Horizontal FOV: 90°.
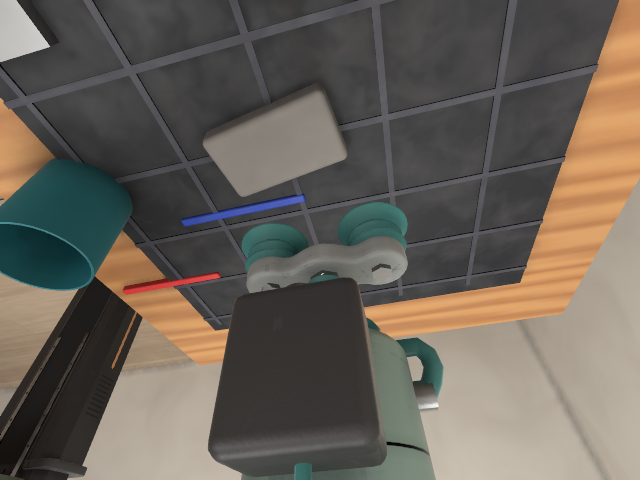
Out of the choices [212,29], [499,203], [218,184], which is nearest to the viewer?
[212,29]

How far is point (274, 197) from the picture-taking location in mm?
358

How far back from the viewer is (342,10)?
0.237 meters

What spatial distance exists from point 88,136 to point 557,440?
217.5 centimetres

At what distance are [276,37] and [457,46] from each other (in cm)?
14.5

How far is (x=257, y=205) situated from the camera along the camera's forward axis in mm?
360

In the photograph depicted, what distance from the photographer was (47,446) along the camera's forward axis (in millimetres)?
682

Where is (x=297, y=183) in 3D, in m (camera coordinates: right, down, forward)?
(-0.024, -0.061, 0.343)

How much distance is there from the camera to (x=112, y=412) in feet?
7.273

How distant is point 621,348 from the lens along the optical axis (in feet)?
3.952

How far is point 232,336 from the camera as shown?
0.236 ft

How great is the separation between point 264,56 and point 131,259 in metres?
0.322

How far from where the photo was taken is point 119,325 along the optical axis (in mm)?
904

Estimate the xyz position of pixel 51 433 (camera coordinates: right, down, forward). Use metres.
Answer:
(-0.587, 0.423, 0.699)

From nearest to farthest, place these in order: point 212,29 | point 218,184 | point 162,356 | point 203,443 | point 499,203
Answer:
point 212,29 → point 218,184 → point 499,203 → point 203,443 → point 162,356

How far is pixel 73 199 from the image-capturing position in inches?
11.32

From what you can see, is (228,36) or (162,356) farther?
(162,356)

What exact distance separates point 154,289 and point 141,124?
0.255 metres

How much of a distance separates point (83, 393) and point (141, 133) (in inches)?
30.51

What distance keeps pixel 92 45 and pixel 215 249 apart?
9.27 inches

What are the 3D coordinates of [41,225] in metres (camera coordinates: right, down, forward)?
(-0.225, -0.012, 0.258)

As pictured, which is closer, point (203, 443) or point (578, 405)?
point (578, 405)

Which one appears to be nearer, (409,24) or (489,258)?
(409,24)
